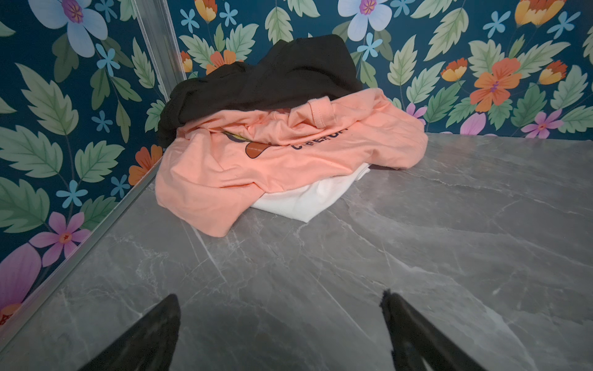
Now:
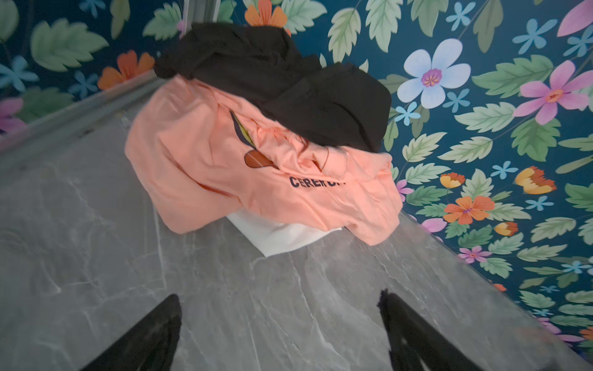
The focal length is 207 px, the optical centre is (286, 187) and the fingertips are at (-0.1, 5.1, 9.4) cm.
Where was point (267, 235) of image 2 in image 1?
[296, 202]
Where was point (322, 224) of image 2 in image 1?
[343, 168]
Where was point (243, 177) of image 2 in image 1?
[253, 168]
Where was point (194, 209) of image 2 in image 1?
[223, 209]
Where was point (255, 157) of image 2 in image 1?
[254, 147]
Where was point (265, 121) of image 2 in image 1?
[247, 115]
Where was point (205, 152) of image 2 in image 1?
[213, 164]
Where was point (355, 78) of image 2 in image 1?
[301, 43]
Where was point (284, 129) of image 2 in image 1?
[266, 113]
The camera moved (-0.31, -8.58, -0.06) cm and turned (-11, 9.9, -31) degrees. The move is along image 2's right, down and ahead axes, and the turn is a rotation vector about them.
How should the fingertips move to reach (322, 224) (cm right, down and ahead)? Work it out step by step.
In image 1: (343, 168)
Lens distortion: small
Without the rotation = (343, 168) rotated by (11, -9.9, 31) degrees = (320, 153)
Parallax in y = 153 - 224 = -71 px
Pixels from centre = 153 - 187 = -34 px
Depth = (focal length × move down - pixels from centre × move ahead) / parallax = (207 × (-8.58) - (-34) × (-0.06)) / (-71) = (-1776.06 - 2.04) / (-71) = -1778.1 / (-71) = 25.0 cm
Right of the camera ≈ 4.4 cm
Down from the camera ≈ 4.3 cm
Offset = (right, down, depth) - fingertips = (4.4, 4.3, 25.0) - (-0.1, 5.1, 9.4) = (4.5, -0.8, 15.6) cm
If I closed now, would that point be between the fingertips? no
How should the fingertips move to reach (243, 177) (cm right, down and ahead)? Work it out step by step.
In image 1: (253, 168)
Lens distortion: small
Without the rotation = (253, 168) rotated by (11, -9.9, 31) degrees = (241, 101)
Parallax in y = 101 - 177 = -76 px
Pixels from centre = 101 - 187 = -86 px
Depth = (focal length × move down - pixels from centre × move ahead) / parallax = (207 × (-8.58) - (-86) × (-0.06)) / (-76) = (-1776.06 - 5.16) / (-76) = -1781.22 / (-76) = 23.4 cm
Right of the camera = (x - centre x) × depth / focal length = (243 - 286) × 23.4 / 207 = -4.9 cm
Down from the camera = (y - centre y) × depth / focal length = (177 - 187) × 23.4 / 207 = -1.1 cm
Offset = (right, down, depth) - fingertips = (-4.9, -1.1, 23.4) - (-0.1, 5.1, 9.4) = (-4.8, -6.2, 14.0) cm
If I closed now, would that point be between the fingertips? no
